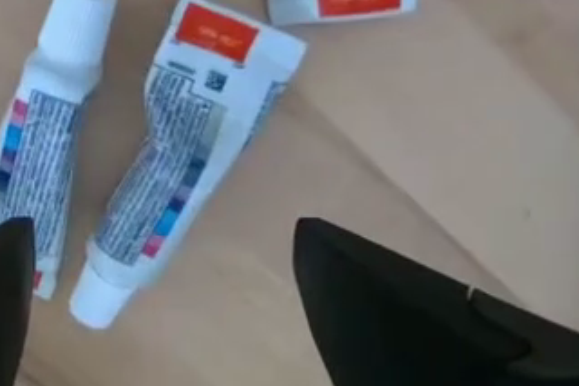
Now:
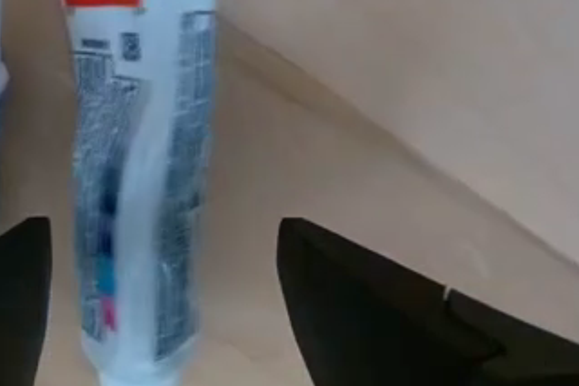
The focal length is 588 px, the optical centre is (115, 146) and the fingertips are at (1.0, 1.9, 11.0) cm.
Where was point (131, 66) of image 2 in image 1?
[209, 92]
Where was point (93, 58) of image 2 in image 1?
[173, 76]
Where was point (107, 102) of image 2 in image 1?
[182, 110]
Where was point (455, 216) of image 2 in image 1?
[383, 201]
